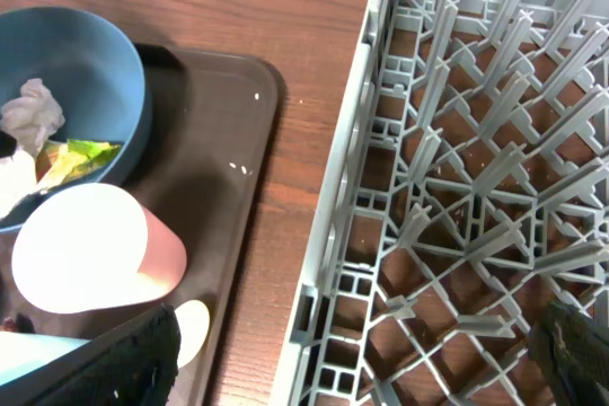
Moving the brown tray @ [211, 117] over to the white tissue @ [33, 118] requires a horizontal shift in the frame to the left.
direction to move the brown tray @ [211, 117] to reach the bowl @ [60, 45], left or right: left
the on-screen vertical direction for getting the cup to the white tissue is up
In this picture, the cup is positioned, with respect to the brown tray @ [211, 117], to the left.
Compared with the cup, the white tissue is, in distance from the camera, farther.
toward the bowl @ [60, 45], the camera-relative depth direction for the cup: farther
